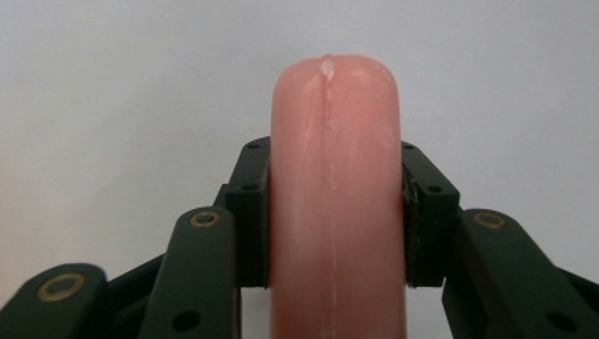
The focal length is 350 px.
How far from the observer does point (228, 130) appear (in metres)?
0.160

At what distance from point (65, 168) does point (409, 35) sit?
17.5 centimetres

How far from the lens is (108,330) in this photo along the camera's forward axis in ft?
0.199

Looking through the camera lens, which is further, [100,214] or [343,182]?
[100,214]

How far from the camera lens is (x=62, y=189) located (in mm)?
150

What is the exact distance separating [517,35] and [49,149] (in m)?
0.236

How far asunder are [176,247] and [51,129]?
12.9 cm

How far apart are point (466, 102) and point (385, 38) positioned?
0.052 metres

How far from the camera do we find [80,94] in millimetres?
160

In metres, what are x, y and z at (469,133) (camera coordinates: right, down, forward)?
(0.084, -0.017, 0.167)

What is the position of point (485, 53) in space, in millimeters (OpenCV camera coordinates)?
(97, -60, 176)

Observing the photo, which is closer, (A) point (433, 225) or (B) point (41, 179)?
(A) point (433, 225)

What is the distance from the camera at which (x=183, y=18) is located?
0.171 metres

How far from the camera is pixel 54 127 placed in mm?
156

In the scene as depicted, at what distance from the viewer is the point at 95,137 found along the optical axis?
156mm

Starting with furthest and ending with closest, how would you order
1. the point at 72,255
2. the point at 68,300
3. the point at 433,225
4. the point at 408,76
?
1. the point at 408,76
2. the point at 72,255
3. the point at 433,225
4. the point at 68,300

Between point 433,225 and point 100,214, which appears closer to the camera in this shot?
point 433,225

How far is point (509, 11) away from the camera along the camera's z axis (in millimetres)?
182

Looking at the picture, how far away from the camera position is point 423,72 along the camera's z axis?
17.2 cm

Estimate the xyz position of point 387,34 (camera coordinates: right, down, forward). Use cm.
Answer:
(4.5, -6.9, 17.5)

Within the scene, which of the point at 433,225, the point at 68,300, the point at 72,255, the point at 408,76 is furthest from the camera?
the point at 408,76

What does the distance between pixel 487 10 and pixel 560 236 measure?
4.78 inches

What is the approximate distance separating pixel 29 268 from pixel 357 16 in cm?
18.8
